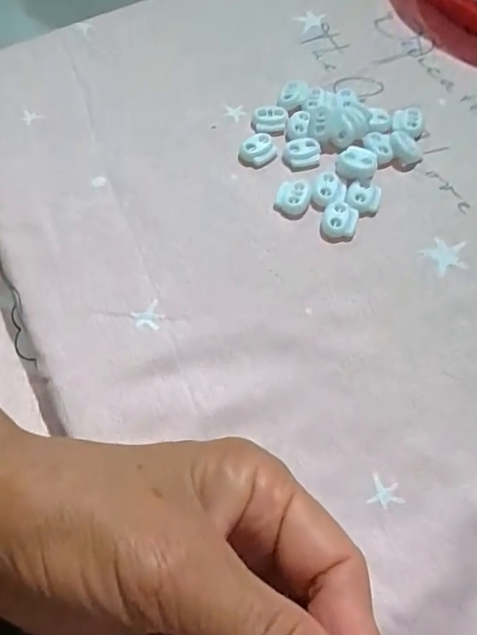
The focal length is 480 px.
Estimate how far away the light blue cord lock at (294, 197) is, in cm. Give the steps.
Edges: (293, 180), (293, 219)
Physical size ≈ 2.2 cm
Apparent size = 219 - 180 = 39 px
Distance = focal length * physical size / apparent size = 480 * 2.2 / 39 = 27.1 cm
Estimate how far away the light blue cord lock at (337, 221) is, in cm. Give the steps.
Edges: (337, 200), (337, 241)
Physical size ≈ 2.3 cm
Apparent size = 241 - 200 = 41 px
Distance = focal length * physical size / apparent size = 480 * 2.3 / 41 = 26.9 cm
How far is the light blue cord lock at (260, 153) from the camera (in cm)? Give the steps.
Edges: (239, 151), (277, 151)
Physical size ≈ 2.3 cm
Apparent size = 277 - 239 = 38 px
Distance = focal length * physical size / apparent size = 480 * 2.3 / 38 = 29.1 cm
